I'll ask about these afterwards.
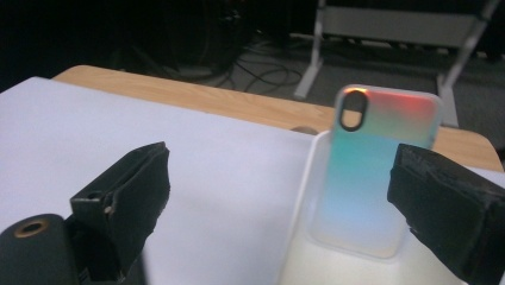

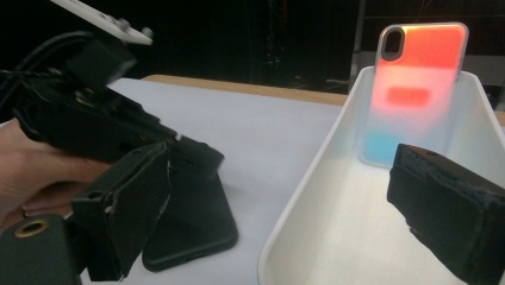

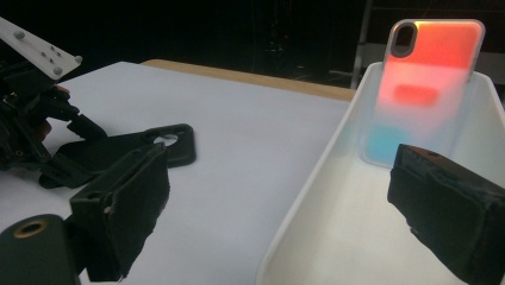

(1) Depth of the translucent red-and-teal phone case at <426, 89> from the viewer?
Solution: About 9.9 in
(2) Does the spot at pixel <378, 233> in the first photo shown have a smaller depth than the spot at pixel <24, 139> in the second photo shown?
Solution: No
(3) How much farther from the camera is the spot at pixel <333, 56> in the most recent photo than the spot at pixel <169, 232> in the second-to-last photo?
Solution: 56.8 in
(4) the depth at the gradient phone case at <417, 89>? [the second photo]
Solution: About 10.3 in
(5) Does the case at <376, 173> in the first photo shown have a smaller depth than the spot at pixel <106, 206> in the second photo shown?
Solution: No
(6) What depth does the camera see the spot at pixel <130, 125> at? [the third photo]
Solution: About 14.7 in
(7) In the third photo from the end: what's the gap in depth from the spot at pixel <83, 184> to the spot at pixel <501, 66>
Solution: About 51.8 in
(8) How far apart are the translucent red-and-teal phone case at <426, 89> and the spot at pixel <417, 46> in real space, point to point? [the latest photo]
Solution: About 1.7 in
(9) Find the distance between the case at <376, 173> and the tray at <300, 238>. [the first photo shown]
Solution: About 3.7 in
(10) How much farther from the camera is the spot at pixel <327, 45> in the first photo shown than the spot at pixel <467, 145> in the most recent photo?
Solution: 67.9 in
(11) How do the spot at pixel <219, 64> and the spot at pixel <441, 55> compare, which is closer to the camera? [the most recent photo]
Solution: The spot at pixel <441, 55>
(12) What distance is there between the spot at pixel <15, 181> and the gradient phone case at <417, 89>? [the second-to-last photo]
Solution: About 13.1 in
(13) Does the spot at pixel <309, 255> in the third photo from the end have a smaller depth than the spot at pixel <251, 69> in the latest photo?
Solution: Yes
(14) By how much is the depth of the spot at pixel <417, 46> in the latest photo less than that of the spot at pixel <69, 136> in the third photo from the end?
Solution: 5.3 in
